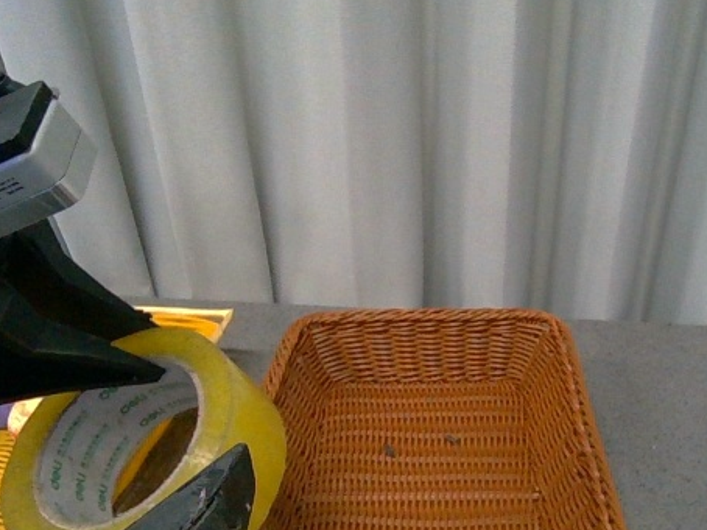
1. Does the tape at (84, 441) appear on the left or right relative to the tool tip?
left
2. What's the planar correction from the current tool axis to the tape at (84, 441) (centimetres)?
left 18.2 cm and down 12.8 cm
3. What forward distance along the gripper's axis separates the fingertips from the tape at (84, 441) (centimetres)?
15.0 cm
